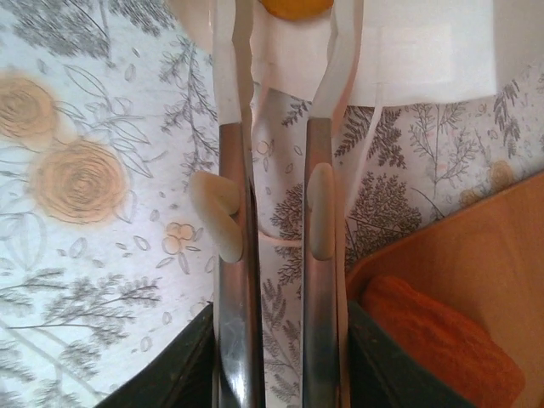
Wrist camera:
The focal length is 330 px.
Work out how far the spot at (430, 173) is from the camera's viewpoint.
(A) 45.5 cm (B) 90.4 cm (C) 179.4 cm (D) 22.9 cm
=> (D) 22.9 cm
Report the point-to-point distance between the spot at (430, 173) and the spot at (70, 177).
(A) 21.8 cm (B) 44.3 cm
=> (A) 21.8 cm
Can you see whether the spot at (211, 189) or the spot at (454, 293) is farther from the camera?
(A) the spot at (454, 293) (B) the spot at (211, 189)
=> (A) the spot at (454, 293)
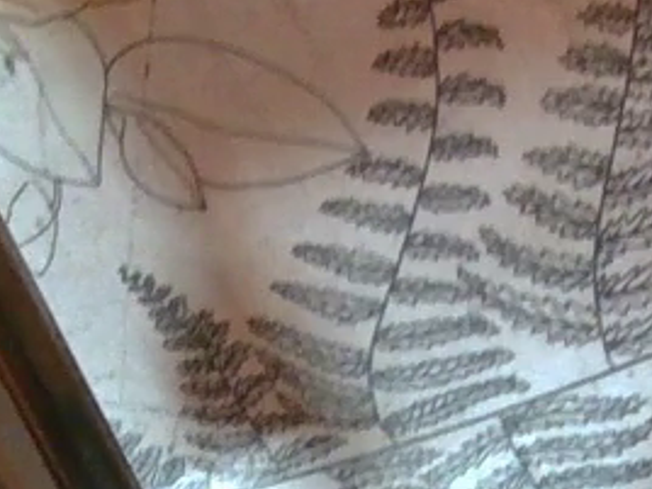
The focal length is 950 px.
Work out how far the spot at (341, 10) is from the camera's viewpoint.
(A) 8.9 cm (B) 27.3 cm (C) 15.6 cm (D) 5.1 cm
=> (A) 8.9 cm
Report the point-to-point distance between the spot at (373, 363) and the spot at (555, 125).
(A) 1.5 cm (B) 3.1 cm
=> (B) 3.1 cm
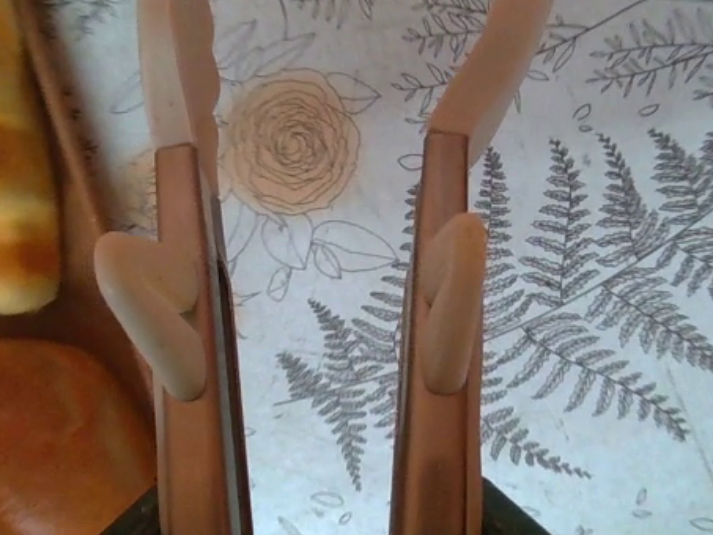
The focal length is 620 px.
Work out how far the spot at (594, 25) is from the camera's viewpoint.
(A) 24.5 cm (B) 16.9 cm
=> (B) 16.9 cm
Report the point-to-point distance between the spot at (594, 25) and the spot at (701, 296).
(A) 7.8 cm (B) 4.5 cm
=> (A) 7.8 cm
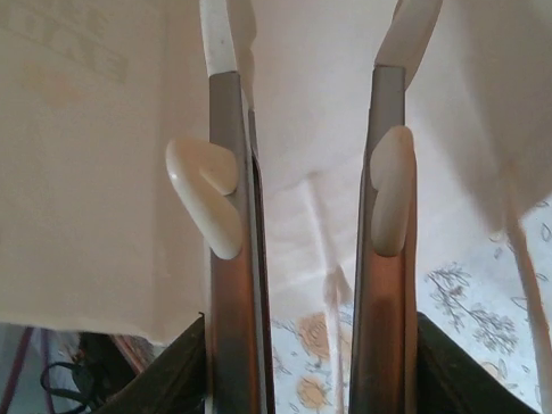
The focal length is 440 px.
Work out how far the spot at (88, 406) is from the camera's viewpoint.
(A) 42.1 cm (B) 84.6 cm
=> (A) 42.1 cm
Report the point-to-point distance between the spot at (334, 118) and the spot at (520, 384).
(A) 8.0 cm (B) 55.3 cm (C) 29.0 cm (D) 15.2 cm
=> (D) 15.2 cm
